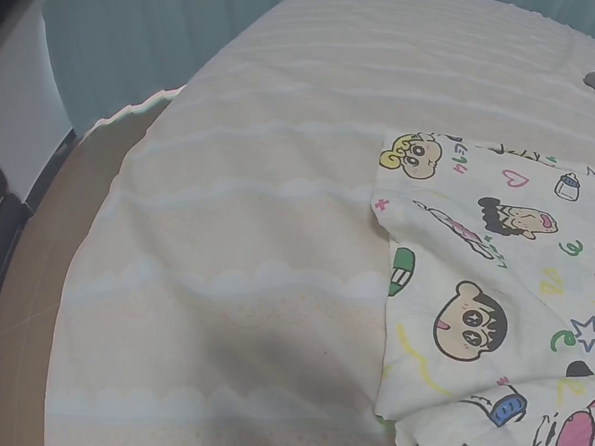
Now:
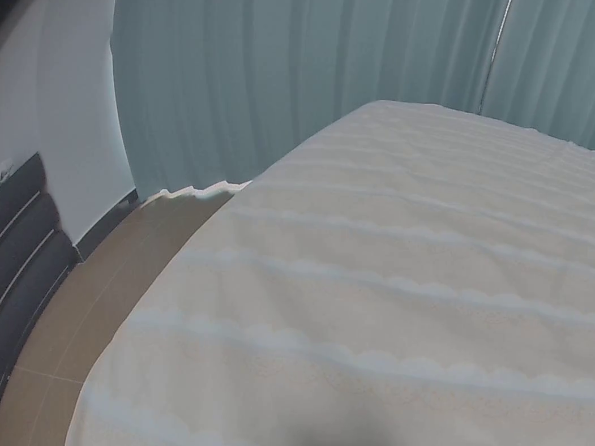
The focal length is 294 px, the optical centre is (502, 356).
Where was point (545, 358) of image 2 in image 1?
[471, 96]
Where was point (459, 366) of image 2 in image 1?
[414, 94]
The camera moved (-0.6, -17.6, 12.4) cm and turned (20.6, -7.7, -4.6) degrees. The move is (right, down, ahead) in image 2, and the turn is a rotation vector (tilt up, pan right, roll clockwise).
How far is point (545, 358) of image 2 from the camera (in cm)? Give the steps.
Same point in image 1: (471, 96)
Lens distortion: too large to triangulate
Depth by eye: about 21.3 cm
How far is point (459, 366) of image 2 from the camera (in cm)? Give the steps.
Same point in image 1: (414, 94)
Lens distortion: too large to triangulate
Depth by eye: about 18.9 cm
